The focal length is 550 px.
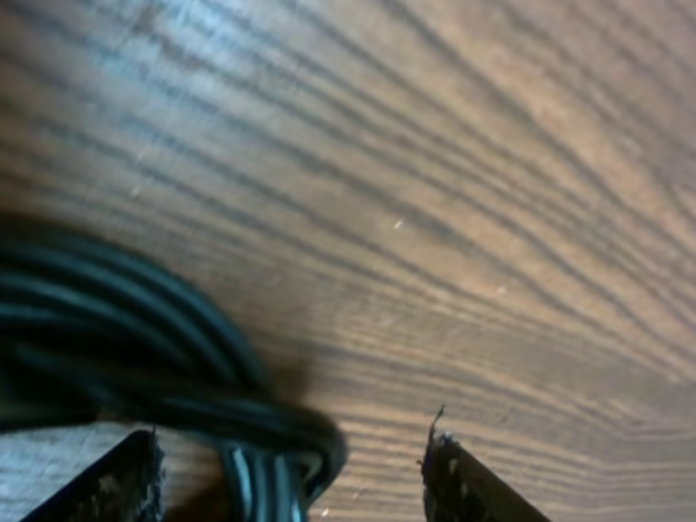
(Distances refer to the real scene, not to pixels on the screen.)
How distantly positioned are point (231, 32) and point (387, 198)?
0.045 m

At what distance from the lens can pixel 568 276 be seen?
15.5cm

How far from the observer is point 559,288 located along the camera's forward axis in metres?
0.155

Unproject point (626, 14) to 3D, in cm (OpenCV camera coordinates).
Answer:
(6.4, -5.7, 13.1)

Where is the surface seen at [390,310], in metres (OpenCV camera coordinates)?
(0.009, 0.011, 0.125)

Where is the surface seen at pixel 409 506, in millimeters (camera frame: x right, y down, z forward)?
(17, 70, 155)

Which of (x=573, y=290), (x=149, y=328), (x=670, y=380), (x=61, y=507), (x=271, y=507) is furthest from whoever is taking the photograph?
(x=670, y=380)

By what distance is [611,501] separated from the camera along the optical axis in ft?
0.729

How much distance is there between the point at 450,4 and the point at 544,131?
1.60 inches

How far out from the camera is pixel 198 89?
0.086 m

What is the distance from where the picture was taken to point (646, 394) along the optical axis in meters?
0.204

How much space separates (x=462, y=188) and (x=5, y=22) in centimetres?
9.0

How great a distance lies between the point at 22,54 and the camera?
0.236 ft

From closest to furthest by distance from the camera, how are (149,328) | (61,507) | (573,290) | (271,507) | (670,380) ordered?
(61,507) < (149,328) < (271,507) < (573,290) < (670,380)

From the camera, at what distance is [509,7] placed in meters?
0.113

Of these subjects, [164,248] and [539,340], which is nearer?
[164,248]

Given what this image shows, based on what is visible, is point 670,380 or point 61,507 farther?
point 670,380

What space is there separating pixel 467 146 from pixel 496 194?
1.6cm

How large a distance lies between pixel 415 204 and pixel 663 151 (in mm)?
84

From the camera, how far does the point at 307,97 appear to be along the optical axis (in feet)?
0.317

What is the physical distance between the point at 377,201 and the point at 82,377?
0.210 feet

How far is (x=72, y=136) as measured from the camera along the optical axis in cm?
7.9
